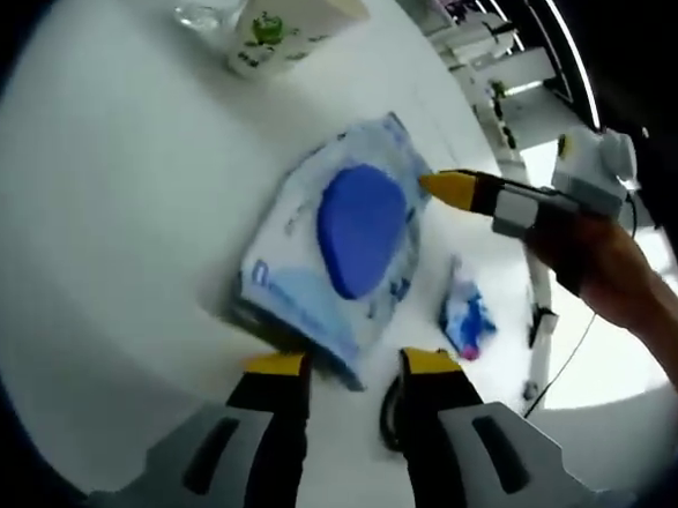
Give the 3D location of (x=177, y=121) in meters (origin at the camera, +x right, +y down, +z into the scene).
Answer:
(-0.090, -0.070, 0.097)

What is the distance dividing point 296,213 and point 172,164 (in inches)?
2.99

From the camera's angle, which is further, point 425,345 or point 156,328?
point 425,345

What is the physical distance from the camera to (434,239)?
0.267 metres

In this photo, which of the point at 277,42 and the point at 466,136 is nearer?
the point at 277,42

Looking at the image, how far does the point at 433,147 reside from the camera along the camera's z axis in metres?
0.322

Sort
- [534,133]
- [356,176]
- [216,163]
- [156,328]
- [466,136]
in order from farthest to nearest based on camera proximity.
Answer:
[534,133]
[466,136]
[356,176]
[216,163]
[156,328]

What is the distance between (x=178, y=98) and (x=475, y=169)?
0.592 m

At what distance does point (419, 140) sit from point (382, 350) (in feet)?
0.865

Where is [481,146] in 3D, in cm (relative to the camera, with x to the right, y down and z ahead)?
(45.8, -34.9, 64.2)

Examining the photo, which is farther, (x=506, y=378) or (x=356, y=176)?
(x=506, y=378)

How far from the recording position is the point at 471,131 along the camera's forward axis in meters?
0.595

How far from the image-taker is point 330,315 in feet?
0.464

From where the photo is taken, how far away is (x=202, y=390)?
0.092 m

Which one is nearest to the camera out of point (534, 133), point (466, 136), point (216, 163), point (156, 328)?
point (156, 328)

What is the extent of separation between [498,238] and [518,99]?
557.5 cm

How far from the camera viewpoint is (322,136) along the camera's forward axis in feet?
0.558

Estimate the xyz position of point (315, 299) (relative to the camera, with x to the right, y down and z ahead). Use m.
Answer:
(-0.013, 0.026, 0.137)

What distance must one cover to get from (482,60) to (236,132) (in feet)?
18.786

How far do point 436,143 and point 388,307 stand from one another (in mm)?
283

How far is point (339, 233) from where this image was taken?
15.5 centimetres

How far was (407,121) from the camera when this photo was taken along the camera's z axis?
276 millimetres

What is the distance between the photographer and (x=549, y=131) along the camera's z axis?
2.827m
